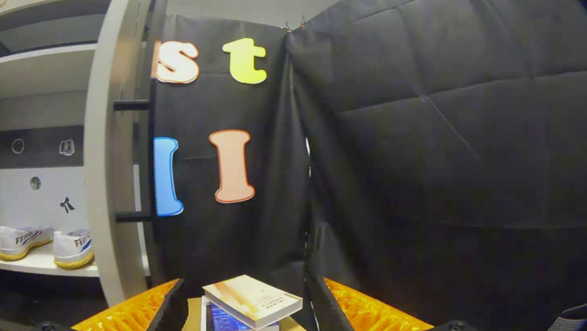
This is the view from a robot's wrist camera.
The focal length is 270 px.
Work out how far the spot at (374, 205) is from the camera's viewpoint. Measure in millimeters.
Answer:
approximately 780mm
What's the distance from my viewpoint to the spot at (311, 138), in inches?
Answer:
approximately 41.7in
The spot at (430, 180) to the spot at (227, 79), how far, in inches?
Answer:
approximately 35.0in
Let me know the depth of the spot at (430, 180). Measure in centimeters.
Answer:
approximately 58.9cm
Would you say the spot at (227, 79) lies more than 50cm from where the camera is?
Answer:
yes
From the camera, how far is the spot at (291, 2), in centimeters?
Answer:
approximately 126.2cm
